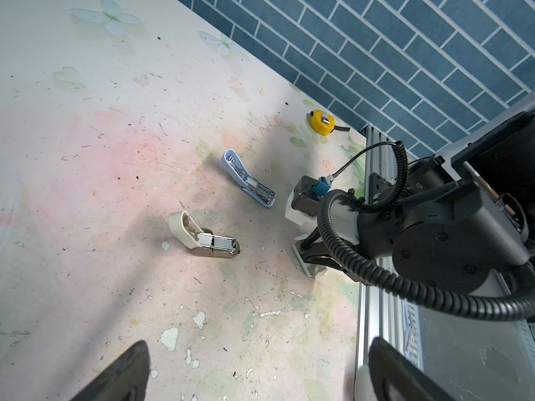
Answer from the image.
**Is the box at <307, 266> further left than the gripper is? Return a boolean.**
false

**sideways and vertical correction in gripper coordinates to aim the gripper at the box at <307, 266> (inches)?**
Move the gripper 3.1 in right and 5.1 in down.

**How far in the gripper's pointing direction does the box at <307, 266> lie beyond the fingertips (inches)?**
Around 8.6 in forward.

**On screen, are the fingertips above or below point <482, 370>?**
In the camera image, the fingertips are above point <482, 370>.

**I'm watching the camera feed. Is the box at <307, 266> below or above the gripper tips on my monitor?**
In the photo, the box at <307, 266> is above the gripper tips.

